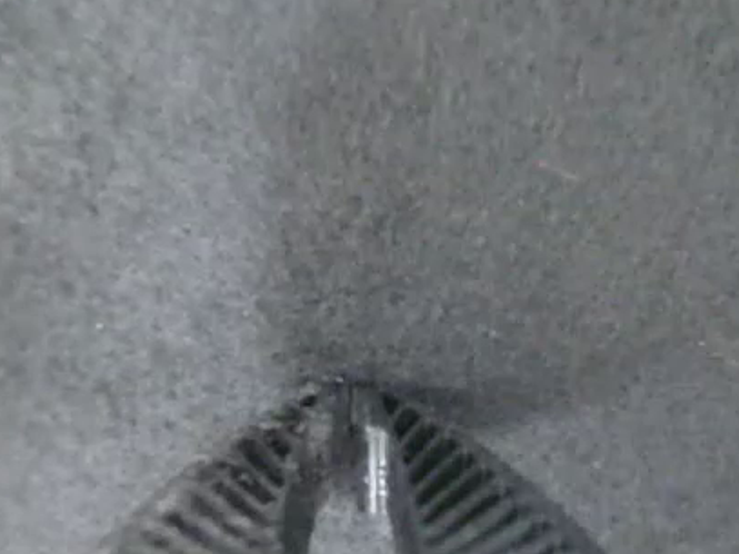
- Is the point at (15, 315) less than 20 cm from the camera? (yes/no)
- Yes
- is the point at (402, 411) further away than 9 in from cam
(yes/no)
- No
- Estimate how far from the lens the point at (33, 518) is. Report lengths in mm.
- 127 mm
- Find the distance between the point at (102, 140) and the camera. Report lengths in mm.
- 106 mm
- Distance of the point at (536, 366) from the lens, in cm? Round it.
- 11 cm
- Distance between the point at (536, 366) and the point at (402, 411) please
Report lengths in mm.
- 19 mm
